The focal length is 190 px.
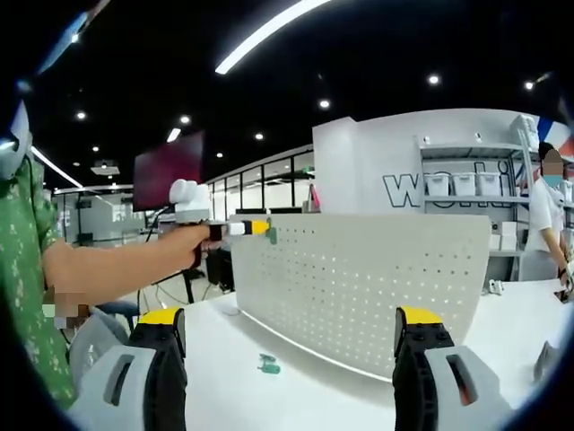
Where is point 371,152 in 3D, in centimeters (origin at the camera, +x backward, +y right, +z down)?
(-252.8, 122.9, -105.6)

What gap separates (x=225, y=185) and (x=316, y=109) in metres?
3.800

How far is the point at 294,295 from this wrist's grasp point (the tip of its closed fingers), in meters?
0.351

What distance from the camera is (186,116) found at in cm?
252.3

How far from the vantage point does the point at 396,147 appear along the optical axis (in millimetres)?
2256

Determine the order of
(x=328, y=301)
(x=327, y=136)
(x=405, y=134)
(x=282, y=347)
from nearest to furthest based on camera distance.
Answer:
(x=328, y=301)
(x=282, y=347)
(x=405, y=134)
(x=327, y=136)

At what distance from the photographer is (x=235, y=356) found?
401 millimetres

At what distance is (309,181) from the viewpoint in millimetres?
3955

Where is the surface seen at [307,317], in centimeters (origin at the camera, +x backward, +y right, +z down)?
(-43.0, 4.3, 23.6)

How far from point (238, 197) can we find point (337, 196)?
3.667m

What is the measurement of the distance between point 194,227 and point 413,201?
265.7 cm

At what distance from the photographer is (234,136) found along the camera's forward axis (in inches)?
158.34

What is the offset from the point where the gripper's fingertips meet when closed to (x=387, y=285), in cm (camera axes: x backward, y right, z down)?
(-16.5, 16.1, 5.6)

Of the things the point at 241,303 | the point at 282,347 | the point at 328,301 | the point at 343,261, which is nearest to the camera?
the point at 343,261

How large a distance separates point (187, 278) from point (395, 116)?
315.0 centimetres

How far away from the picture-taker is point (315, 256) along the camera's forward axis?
1.320 ft

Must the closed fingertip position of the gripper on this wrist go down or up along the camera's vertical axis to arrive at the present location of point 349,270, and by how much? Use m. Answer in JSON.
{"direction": "down", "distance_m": 0.038}

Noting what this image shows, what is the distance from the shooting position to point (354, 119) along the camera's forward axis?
8.613 feet

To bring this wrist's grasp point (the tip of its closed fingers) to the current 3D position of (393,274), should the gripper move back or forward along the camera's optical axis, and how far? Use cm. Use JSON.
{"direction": "forward", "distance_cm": 15.7}

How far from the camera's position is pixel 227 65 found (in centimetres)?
127.1

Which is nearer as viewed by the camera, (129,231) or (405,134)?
(405,134)

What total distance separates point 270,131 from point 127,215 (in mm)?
4724

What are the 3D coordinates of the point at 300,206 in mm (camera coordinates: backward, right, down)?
(-4181, 221, -360)

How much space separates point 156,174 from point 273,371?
3.345 feet

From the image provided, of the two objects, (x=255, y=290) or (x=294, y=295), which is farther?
(x=255, y=290)

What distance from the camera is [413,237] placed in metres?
0.258
